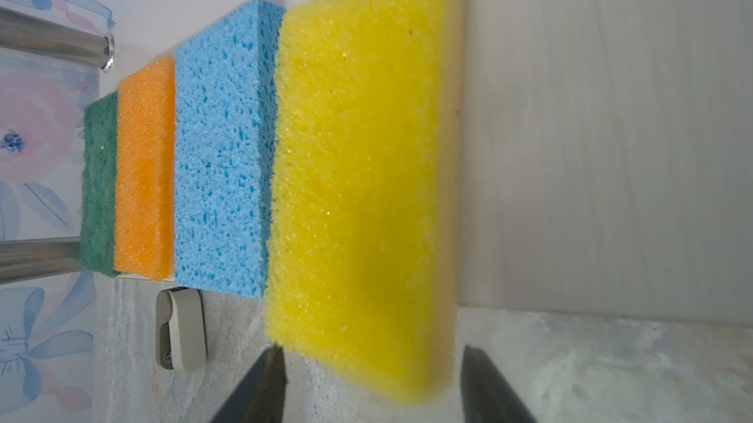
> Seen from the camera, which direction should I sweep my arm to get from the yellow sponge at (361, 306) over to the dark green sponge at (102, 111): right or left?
left
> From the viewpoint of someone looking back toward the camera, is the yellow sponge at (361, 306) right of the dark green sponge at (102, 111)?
no
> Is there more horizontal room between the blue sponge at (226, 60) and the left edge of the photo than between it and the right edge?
no
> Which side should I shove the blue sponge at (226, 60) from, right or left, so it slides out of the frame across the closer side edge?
right
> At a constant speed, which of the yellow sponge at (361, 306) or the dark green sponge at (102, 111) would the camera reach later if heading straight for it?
the dark green sponge
